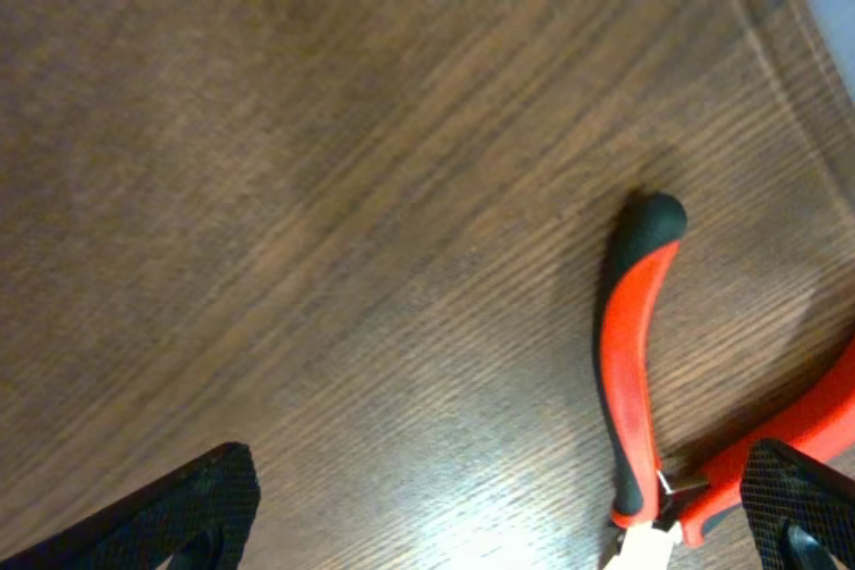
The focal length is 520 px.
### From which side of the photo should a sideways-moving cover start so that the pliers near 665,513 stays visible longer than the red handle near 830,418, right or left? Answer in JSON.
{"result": "right"}

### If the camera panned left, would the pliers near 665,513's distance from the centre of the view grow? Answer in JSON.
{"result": "yes"}

